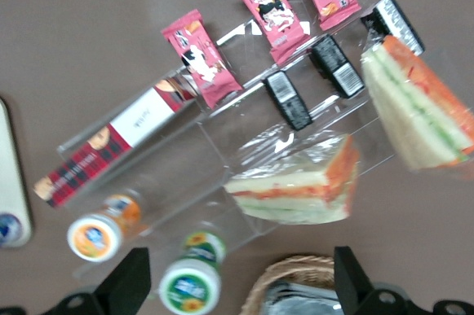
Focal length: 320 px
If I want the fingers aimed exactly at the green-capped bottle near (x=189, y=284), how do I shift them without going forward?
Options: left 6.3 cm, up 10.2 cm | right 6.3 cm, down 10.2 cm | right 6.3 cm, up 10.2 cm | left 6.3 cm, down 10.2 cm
left 6.3 cm, down 10.2 cm
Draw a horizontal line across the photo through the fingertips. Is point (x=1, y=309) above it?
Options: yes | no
no
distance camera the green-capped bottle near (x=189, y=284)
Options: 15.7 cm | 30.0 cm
30.0 cm
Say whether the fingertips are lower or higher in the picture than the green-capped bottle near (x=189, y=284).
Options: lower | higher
higher
